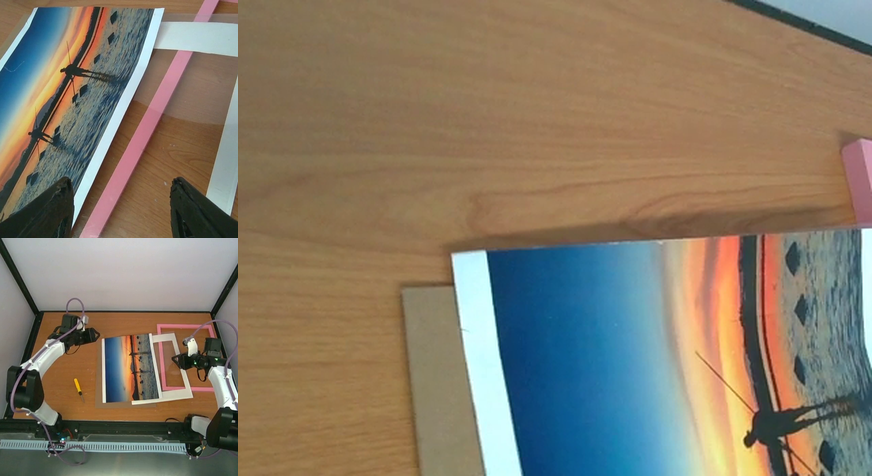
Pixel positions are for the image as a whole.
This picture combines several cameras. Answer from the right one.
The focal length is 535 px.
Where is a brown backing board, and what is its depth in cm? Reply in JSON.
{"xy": [429, 384], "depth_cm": 24.1}
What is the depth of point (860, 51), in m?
0.533
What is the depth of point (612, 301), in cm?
29.5
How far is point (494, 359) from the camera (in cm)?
25.7
